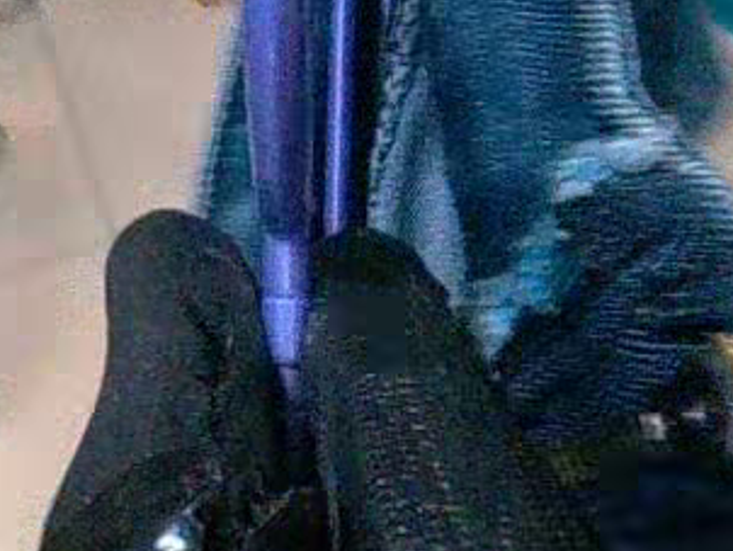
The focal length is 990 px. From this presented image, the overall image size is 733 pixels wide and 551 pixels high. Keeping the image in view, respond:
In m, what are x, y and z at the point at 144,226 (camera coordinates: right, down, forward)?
(-0.020, -0.004, 0.088)

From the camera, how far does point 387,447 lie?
65 millimetres

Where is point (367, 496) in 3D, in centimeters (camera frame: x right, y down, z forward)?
(0.0, 1.4, 6.3)

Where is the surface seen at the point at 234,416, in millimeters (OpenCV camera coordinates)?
(-9, 10, 68)

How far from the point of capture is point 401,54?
0.383ft

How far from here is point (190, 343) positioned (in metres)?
0.07

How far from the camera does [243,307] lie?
0.264ft

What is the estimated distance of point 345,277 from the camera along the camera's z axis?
0.08 meters

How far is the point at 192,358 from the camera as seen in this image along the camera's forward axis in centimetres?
7.2

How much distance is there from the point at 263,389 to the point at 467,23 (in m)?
0.06

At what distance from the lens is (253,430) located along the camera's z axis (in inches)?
2.68

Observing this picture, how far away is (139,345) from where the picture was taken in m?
0.07

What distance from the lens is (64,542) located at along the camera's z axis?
62 mm

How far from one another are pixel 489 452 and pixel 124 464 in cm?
2.4
